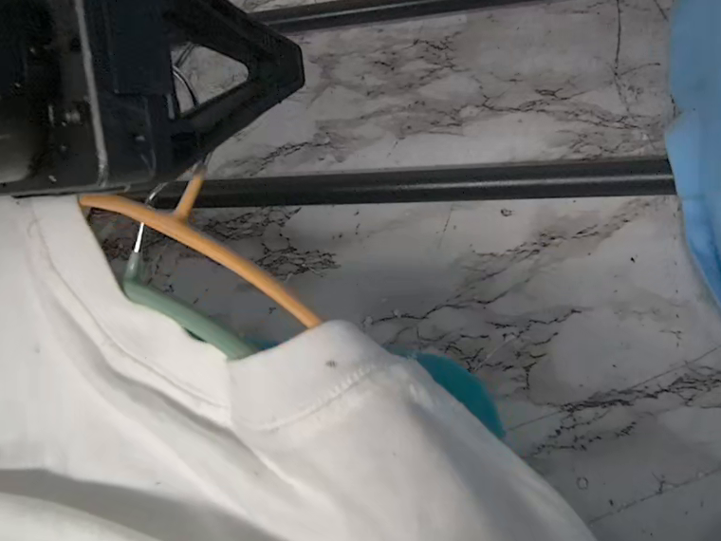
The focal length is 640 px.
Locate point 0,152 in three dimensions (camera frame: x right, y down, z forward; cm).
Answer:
(-8.9, -2.8, 15.8)

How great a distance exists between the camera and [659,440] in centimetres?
31.7

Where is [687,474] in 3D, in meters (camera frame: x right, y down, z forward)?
(0.157, 0.091, 0.306)

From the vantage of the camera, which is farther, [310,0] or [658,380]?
[310,0]

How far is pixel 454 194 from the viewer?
42.5 cm

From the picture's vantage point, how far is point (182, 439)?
0.707 ft

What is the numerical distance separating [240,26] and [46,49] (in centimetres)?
5.7

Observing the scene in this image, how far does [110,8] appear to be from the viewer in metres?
0.156

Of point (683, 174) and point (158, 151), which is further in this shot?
point (683, 174)

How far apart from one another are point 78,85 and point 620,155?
0.341m

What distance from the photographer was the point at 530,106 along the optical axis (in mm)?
442

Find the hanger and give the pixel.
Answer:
(229, 261)

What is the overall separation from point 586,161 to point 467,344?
0.452ft

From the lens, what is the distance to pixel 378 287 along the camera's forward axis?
0.409 metres

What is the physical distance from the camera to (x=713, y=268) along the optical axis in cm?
33.1

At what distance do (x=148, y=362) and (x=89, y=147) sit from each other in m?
0.091

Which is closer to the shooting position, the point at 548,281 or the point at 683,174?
the point at 683,174

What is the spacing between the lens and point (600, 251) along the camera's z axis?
1.230 feet
